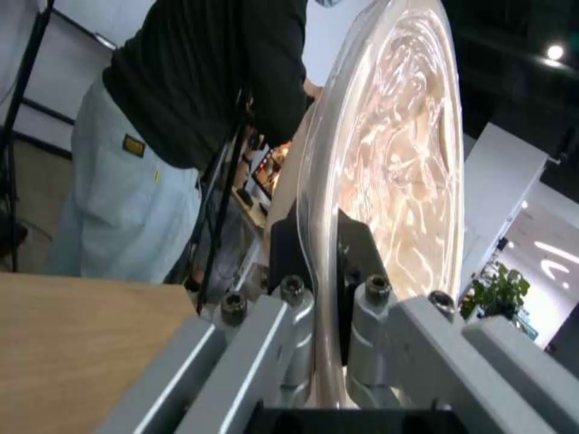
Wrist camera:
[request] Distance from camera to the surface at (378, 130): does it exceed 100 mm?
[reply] yes
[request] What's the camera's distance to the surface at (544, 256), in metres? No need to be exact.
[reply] approximately 4.63 m
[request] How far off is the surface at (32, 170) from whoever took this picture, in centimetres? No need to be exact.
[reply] approximately 200 cm
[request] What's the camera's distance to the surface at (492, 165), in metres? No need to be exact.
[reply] approximately 4.76 m
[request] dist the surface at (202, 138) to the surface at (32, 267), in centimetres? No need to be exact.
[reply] approximately 133 cm
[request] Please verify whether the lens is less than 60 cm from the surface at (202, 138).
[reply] no
